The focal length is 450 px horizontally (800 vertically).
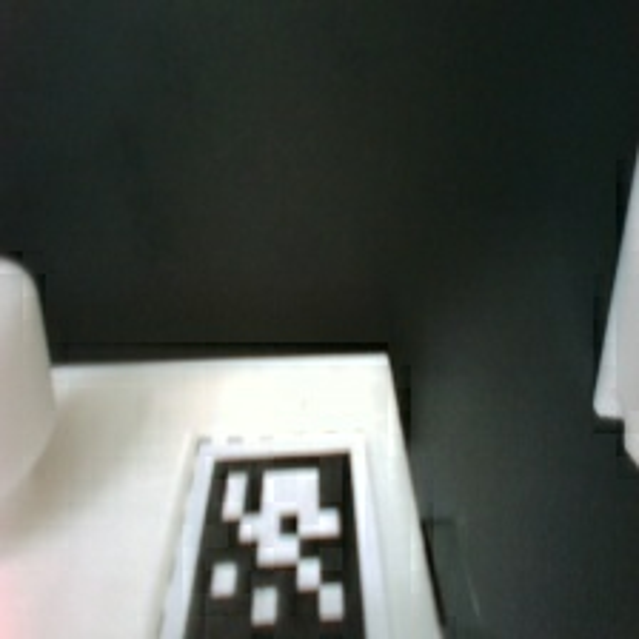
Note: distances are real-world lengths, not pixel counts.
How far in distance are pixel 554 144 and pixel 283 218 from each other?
0.174 ft

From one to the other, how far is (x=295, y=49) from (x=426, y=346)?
4.2 centimetres

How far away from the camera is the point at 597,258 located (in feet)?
0.302

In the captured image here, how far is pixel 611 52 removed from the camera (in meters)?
0.085

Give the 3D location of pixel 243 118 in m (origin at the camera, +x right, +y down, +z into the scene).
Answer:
(-0.015, -0.021, 0.084)

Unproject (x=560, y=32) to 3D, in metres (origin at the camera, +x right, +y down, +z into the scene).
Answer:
(0.044, -0.029, 0.084)

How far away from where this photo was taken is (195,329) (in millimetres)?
92

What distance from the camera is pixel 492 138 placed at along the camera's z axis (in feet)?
0.285

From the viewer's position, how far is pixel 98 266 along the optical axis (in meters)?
0.089

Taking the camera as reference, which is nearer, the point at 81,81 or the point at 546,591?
the point at 81,81

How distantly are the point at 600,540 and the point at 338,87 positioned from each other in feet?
0.275

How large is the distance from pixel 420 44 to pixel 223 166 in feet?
0.128

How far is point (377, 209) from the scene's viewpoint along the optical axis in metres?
0.088

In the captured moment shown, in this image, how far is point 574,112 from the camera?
0.087 meters

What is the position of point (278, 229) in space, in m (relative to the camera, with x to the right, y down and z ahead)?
(-0.009, -0.009, 0.089)

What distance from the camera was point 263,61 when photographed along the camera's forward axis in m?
0.083

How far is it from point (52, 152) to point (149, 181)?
1.8 centimetres

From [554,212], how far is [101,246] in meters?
0.089

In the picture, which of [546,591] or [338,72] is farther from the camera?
[546,591]

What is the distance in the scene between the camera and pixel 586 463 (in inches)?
3.96
